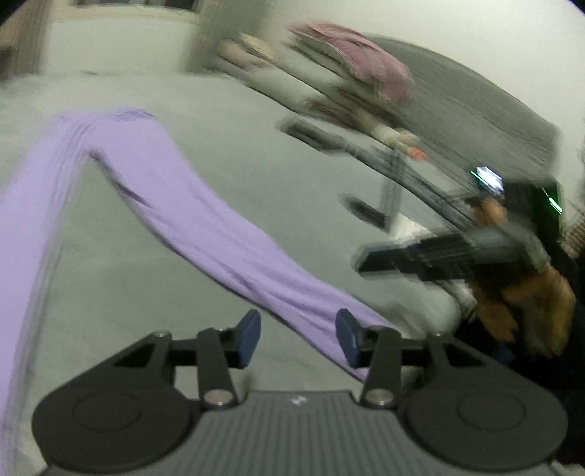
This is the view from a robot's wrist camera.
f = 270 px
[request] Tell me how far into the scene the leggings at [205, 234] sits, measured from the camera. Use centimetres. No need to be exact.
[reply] About 30 centimetres.
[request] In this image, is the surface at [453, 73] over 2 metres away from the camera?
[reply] Nope.
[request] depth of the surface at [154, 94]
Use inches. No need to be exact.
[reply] Somewhere near 28 inches.
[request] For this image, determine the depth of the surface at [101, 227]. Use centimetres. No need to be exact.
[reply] 24 centimetres.
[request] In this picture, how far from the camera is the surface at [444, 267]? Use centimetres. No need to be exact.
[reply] It's about 19 centimetres away.
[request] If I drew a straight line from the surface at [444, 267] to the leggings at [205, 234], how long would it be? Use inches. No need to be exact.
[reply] Roughly 10 inches in a straight line.
